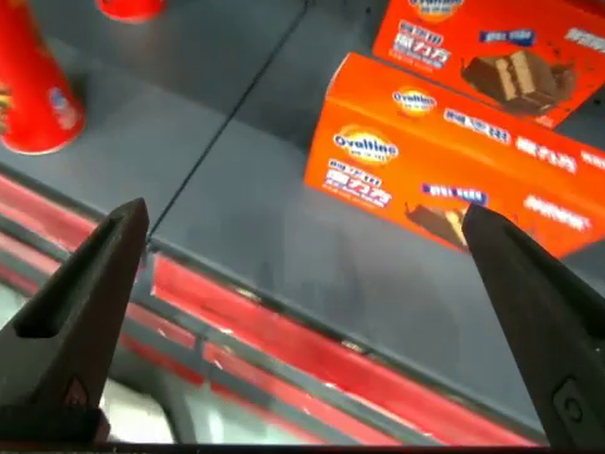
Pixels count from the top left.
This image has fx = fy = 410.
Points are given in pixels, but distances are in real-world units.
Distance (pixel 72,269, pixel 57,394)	2.8 cm
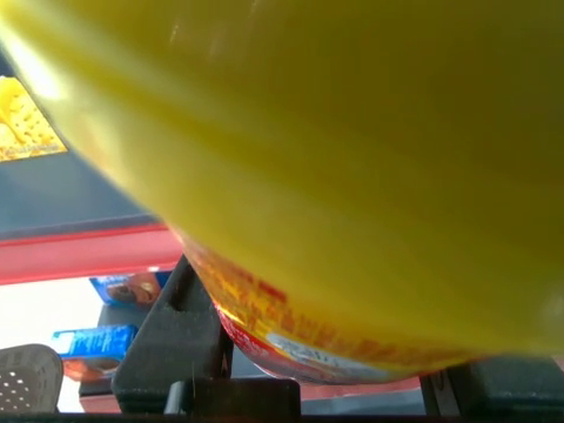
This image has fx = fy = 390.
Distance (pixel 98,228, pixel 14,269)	7.6 cm
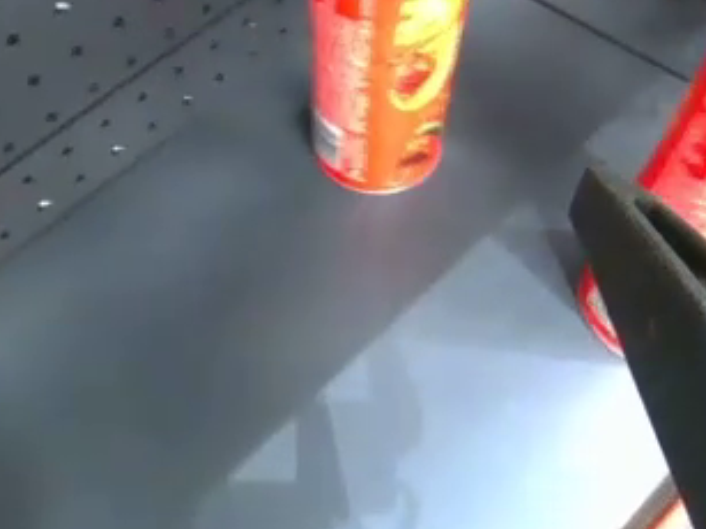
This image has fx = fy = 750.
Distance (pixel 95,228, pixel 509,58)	25.4 cm
